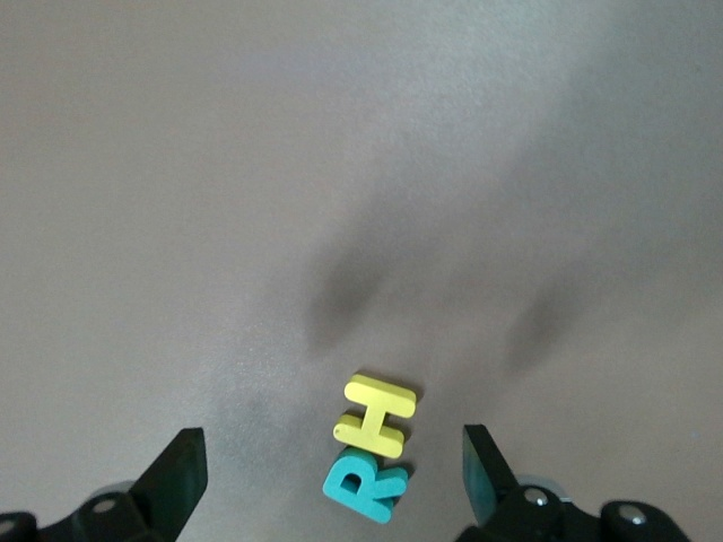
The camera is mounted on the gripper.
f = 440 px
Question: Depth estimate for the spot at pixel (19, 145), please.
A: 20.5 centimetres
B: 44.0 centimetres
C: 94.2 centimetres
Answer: A

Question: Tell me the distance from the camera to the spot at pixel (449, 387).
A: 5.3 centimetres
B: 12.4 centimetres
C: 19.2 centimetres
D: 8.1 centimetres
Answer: C

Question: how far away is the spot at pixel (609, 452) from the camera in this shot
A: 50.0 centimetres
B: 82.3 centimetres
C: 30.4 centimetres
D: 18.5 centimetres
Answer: D

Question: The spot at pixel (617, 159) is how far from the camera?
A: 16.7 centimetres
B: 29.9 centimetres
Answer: A

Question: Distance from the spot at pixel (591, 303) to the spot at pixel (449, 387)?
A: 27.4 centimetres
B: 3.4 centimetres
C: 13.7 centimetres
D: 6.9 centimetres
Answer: D

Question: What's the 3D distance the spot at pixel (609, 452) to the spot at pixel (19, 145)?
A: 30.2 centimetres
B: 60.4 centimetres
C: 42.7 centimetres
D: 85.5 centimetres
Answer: A

